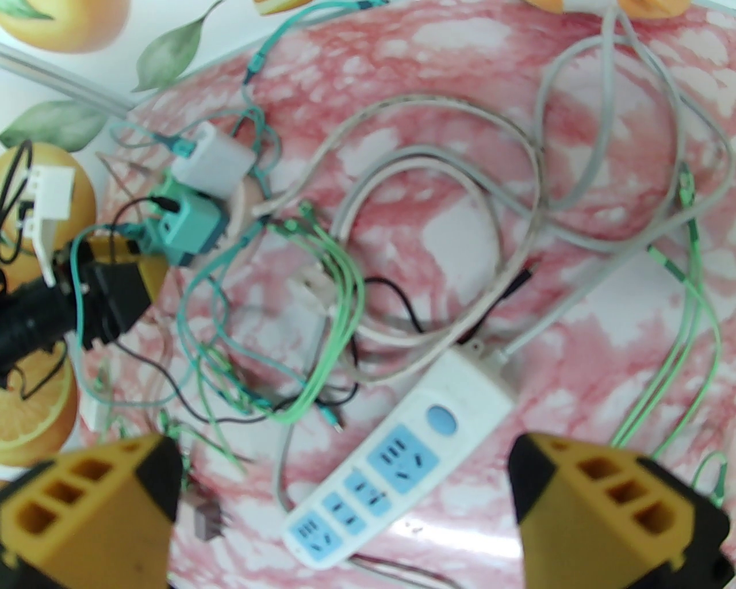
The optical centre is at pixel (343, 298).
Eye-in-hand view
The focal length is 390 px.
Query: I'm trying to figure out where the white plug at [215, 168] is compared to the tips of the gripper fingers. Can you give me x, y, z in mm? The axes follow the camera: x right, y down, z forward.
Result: (-103, -135, 189)
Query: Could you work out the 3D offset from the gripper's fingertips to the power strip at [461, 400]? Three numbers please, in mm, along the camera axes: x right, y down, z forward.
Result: (59, 15, 100)
